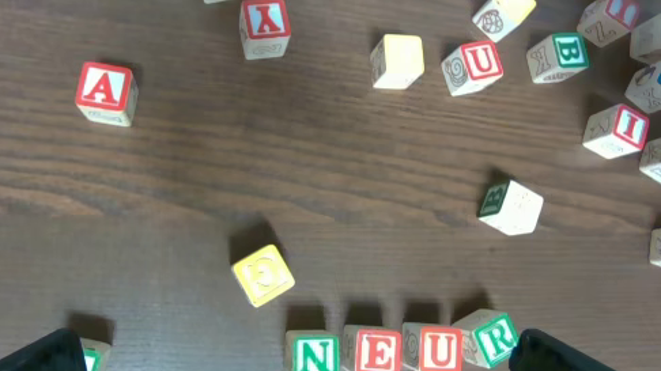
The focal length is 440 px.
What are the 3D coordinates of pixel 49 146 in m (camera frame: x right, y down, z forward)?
(-0.188, -0.027, 0.281)

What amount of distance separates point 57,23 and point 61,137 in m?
0.084

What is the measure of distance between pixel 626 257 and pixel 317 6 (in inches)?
13.03

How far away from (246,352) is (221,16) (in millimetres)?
245

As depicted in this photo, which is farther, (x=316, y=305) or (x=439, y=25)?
(x=439, y=25)

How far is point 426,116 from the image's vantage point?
36.2cm

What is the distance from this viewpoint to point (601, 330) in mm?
369

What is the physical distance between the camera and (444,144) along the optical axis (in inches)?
14.22

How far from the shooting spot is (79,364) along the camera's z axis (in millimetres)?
90

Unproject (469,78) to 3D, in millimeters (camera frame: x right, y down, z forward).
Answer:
(104, -81, 345)

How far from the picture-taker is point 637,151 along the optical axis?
16.25 inches

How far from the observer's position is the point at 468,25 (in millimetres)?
390

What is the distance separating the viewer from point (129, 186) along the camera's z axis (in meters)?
0.290

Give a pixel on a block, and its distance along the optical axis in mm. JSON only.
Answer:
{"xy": [108, 94], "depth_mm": 268}

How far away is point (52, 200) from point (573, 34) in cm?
41.5

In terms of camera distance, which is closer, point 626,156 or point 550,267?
point 550,267

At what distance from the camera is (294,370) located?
27.0cm

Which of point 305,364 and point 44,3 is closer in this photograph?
point 305,364
